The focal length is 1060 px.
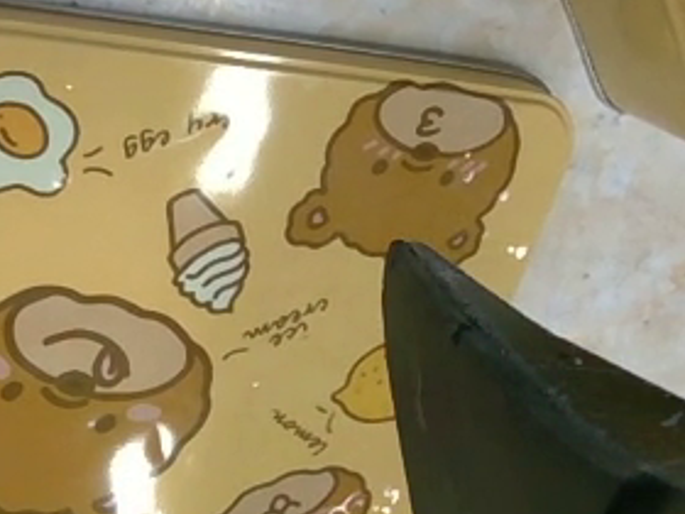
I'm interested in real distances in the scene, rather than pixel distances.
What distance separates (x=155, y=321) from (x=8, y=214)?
0.170 feet

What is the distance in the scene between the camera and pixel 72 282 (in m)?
0.253

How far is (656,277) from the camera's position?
14.67 inches

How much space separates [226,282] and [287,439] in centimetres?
6.1

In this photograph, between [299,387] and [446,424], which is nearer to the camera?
[446,424]

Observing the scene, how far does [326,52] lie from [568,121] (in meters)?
0.077

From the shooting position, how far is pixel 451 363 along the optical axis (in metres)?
0.124

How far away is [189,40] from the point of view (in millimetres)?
238

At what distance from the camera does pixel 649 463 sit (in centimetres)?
8.4

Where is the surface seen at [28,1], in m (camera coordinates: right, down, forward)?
(-0.071, -0.057, 0.225)

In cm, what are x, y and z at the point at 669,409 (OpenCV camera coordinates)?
(2.7, 1.3, 10.0)

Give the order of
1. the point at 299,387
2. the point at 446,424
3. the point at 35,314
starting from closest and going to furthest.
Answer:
1. the point at 446,424
2. the point at 35,314
3. the point at 299,387

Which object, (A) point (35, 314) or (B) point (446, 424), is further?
(A) point (35, 314)

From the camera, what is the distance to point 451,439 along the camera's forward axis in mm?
125

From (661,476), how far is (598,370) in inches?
1.06

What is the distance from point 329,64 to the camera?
10.07 inches

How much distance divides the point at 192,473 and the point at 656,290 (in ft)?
0.557

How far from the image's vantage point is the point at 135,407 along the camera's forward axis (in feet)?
0.923

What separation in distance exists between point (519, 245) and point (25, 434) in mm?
147

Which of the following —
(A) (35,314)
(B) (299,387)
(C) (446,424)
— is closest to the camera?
(C) (446,424)

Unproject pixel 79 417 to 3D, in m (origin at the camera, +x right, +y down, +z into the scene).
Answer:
(-0.069, 0.042, 0.274)

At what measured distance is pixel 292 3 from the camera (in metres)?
0.258
